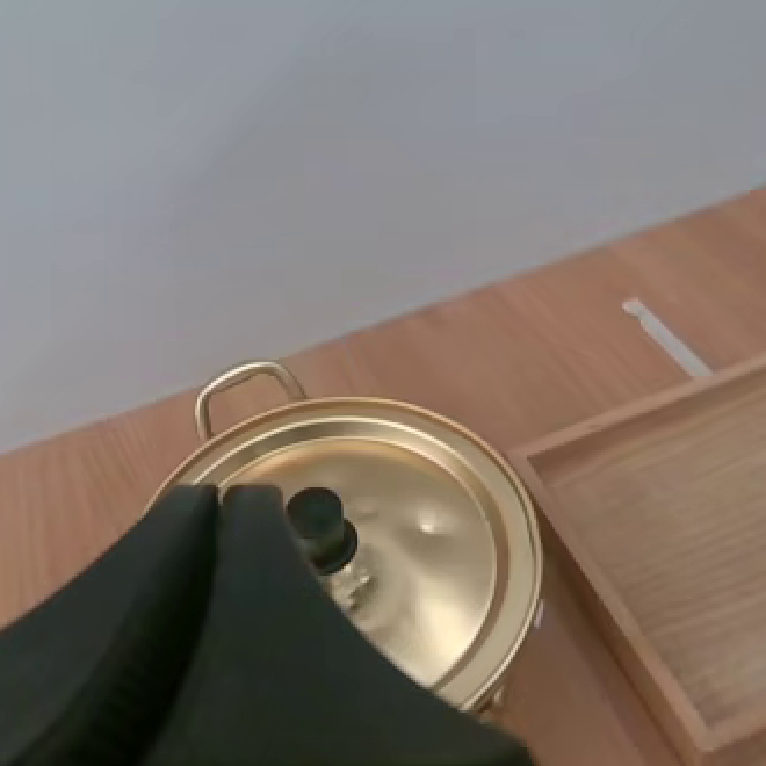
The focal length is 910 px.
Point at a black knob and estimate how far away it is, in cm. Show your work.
Location: (316, 511)
Edge pixels: (303, 490), (342, 567)
Apparent size = √((342 - 303)² + (567 - 490)²) = 86 px
Physical size ≈ 3.4 cm
Depth = focal length · physical size / apparent size = 910 · 3.4 / 86 = 36.0 cm
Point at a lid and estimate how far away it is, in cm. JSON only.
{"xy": [414, 523], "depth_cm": 36.8}
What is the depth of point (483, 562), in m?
0.351
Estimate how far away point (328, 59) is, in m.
0.459
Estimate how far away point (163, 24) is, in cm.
42.2
